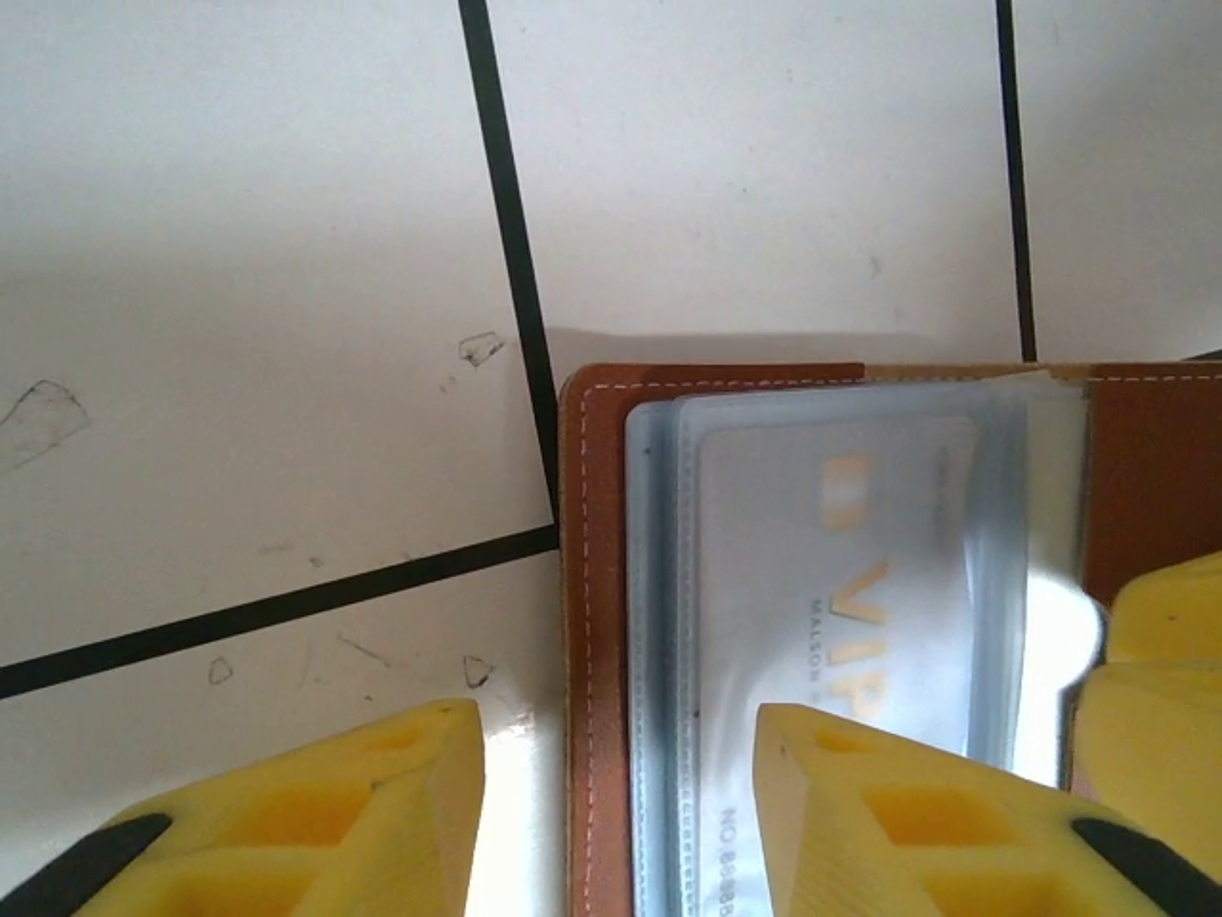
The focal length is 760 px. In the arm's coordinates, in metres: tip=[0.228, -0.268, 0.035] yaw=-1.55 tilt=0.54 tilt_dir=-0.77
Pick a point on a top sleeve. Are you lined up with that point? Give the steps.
Top sleeve: pixel (841, 575)
Spot straight below the gripper: (571, 689)
Error right in the picture ≈ 0.042 m
Error up in the picture ≈ 0.014 m
Picture right, in the arm's axes = (cos(yaw), sin(yaw)) = (cos(-1.55), sin(-1.55)) = (0.021, -1.000)
Picture up, in the arm's axes = (-sin(yaw), cos(yaw)) = (1.000, 0.021)
Move = error right × picture right + error up × picture up = 0.042 × (0.021, -1.000) + 0.014 × (1.000, 0.021) = (0.015, -0.042) m
Goal = tip + move = (0.228, -0.268) + (0.015, -0.042) = (0.243, -0.310) m
Length of the move = √(0.015² + (-0.042)²) = 0.045 m
Lined up (within 0.02 m)? 0.045 ≥ 0.02, so no
